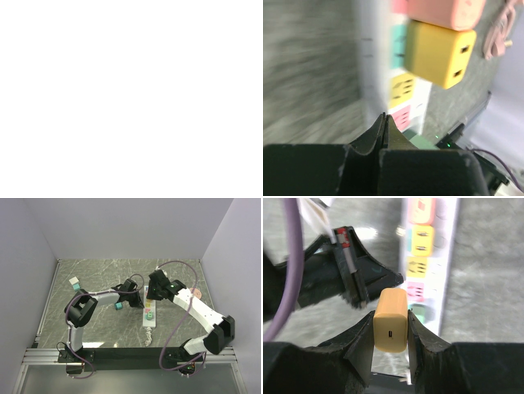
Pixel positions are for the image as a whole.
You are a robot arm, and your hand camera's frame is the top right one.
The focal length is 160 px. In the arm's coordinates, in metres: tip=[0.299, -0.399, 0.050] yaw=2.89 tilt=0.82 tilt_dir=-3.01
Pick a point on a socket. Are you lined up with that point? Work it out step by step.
Socket: at (373, 61)
Going straight down, the gripper lands at: (373, 108)
Offset right in the image ~ 0.002 m
Offset up in the image ~ 0.050 m
Image right, in the arm's axes = (cos(yaw), sin(yaw)) = (cos(2.89), sin(2.89)) = (-0.969, 0.249)
Image up, in the arm's axes = (-sin(yaw), cos(yaw)) = (-0.249, -0.969)
Move = offset right * image right + offset up * image up = 0.002 * (-0.969, 0.249) + 0.050 * (-0.249, -0.969) = (-0.014, -0.048) m
Target = tip + move = (0.299, -0.399) + (-0.014, -0.048) = (0.285, -0.447) m
Distance to move = sqrt((-0.014)**2 + (-0.048)**2) = 0.050 m
Lined up (within 0.02 m)? 0.050 >= 0.02, so no
